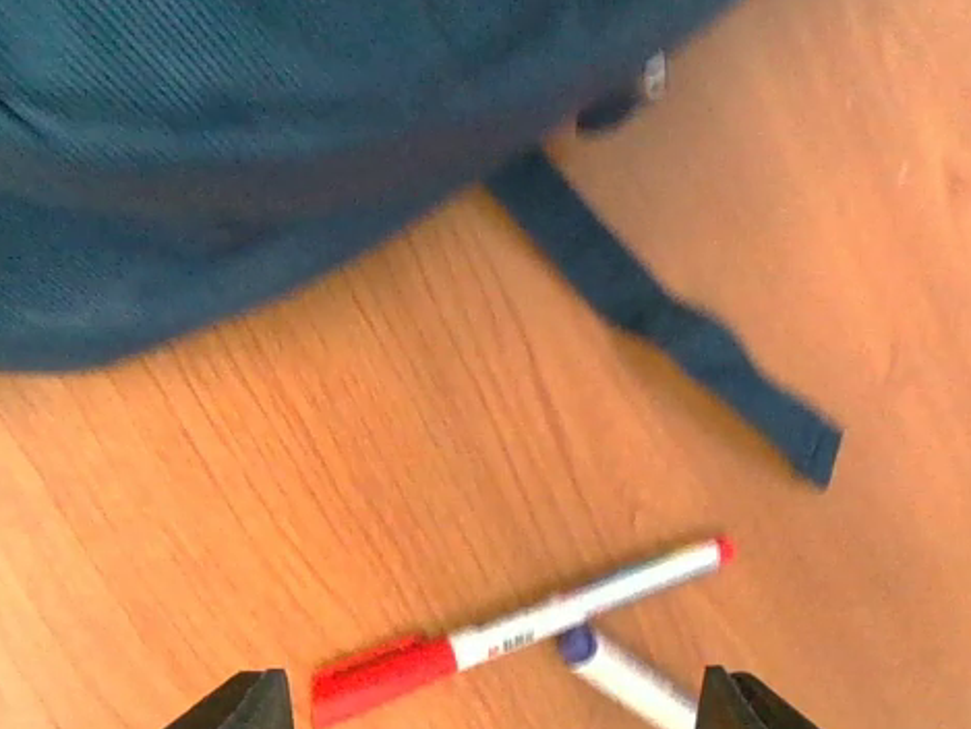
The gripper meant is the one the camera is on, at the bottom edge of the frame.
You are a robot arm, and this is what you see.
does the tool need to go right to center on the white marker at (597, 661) Yep
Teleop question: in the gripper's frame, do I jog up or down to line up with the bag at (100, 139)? Up
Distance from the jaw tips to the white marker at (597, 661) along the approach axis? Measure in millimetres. 116mm
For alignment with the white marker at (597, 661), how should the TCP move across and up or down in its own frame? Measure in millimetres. Right 30mm, down 95mm
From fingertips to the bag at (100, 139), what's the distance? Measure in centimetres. 8.2cm
